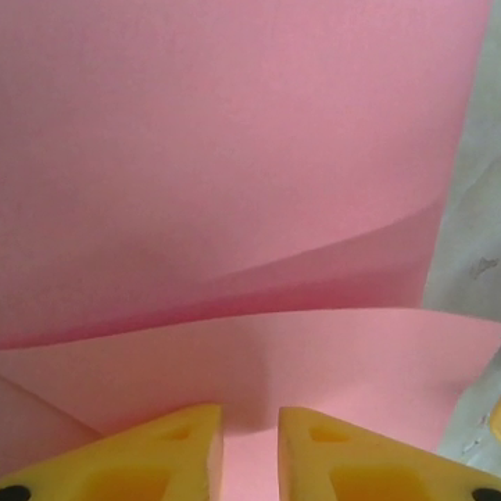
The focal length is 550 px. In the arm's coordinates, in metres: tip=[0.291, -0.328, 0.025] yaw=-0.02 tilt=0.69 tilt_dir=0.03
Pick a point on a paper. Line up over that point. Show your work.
Paper: at (193, 102)
Where the gripper would land: (222, 404)
Gap right in the image: about -0.003 m
Gap up in the image: about 0.055 m
Image right, in the arm's axes = (cos(yaw), sin(yaw)) = (cos(-0.02), sin(-0.02)) = (1.000, -0.020)
Image up, in the arm's axes = (-sin(yaw), cos(yaw)) = (0.020, 1.000)
Move = gap right * image right + gap up * image up = -0.003 * (1.000, -0.020) + 0.055 * (0.020, 1.000) = (-0.002, 0.055) m
Target = tip + move = (0.291, -0.328) + (-0.002, 0.055) = (0.289, -0.273) m
Length of the move = sqrt((-0.002)^2 + 0.055^2) = 0.055 m
Lined up already (within 0.02 m)? 0.055 >= 0.02, so no
